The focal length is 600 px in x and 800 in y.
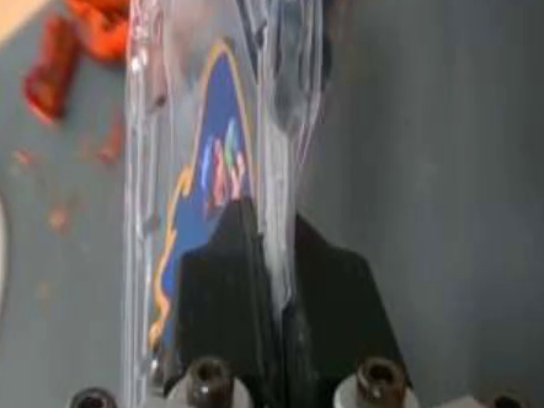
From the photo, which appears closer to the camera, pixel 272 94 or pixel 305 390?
pixel 305 390

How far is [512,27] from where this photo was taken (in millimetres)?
212

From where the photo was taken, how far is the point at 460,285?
0.645 feet

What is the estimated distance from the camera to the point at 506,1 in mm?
217

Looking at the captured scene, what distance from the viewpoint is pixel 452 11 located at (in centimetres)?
23.0

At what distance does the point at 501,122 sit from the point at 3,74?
463 mm

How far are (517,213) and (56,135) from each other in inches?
12.78

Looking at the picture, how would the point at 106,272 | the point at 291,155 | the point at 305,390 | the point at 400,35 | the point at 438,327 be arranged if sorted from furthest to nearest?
the point at 106,272 → the point at 400,35 → the point at 438,327 → the point at 291,155 → the point at 305,390

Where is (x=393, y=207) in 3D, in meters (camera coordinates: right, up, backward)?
(0.043, -0.001, -0.221)

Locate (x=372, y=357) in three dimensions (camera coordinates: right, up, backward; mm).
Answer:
(16, -19, -100)

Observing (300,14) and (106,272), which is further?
(106,272)

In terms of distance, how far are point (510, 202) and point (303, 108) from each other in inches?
3.50

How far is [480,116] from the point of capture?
210 mm

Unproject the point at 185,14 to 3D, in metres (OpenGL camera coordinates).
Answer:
(-0.025, 0.040, -0.169)

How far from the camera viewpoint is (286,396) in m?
0.107

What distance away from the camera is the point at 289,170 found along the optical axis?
5.17 inches

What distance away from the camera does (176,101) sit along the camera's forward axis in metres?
0.166

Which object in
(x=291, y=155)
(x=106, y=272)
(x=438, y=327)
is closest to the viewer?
(x=291, y=155)

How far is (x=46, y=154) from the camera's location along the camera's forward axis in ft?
1.377

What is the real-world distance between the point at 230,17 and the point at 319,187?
101 mm

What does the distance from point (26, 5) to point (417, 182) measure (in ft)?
1.525

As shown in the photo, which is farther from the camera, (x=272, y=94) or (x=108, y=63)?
(x=108, y=63)
